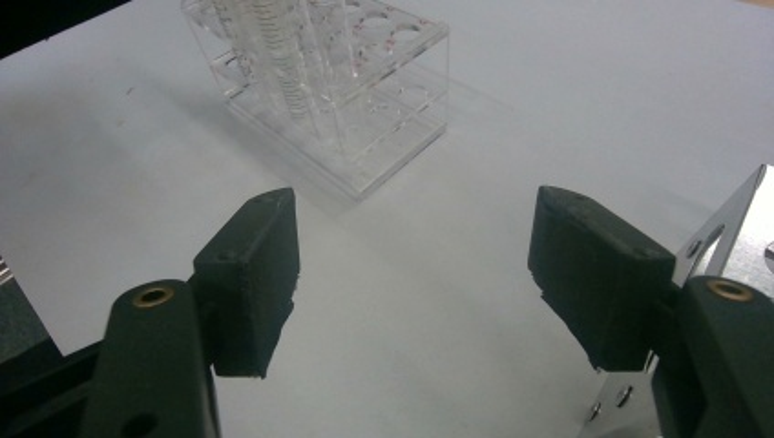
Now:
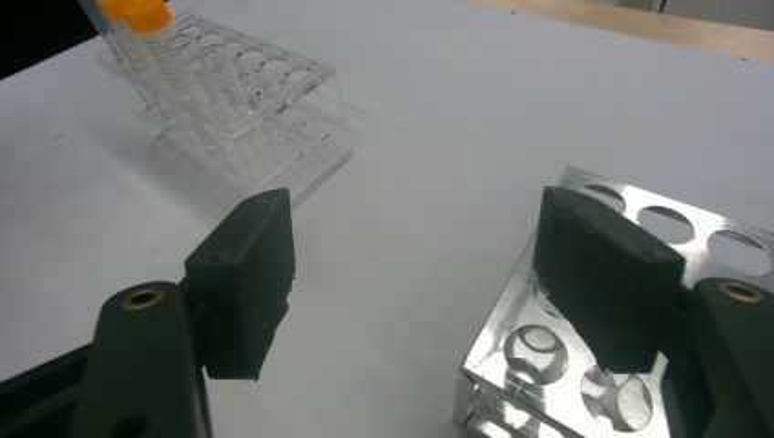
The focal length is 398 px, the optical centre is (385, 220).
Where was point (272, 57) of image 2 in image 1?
[372, 13]
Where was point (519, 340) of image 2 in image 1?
hidden
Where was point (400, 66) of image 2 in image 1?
[496, 33]
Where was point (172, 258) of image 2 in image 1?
hidden
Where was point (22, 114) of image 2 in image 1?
[95, 63]
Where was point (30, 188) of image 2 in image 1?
[103, 142]
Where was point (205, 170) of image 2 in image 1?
[283, 136]
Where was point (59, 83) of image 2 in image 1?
[130, 32]
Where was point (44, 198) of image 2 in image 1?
[118, 153]
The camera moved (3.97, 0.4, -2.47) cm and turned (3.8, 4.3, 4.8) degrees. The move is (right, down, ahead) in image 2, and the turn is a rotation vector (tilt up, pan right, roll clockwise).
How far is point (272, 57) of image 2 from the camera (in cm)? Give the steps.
Same point in image 1: (372, 13)
Lens distortion: small
With the camera's turn undone = (372, 13) rotated by (-3.8, -4.3, -4.8) degrees = (327, 47)
Disparity in x = 327 - 272 = 55 px
Pixels from centre = 327 - 385 = -58 px
Depth = (focal length · move right - pixels from centre · move ahead) / disparity = (398 · 3.97 - (-58) · (-2.47)) / 55 = (1580.06 - 143.26) / 55 = 1436.8 / 55 = 26.1 cm
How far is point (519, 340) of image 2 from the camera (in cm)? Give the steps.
Same point in image 1: hidden, so can't triangulate
Depth by eye ≈ 12.4 cm
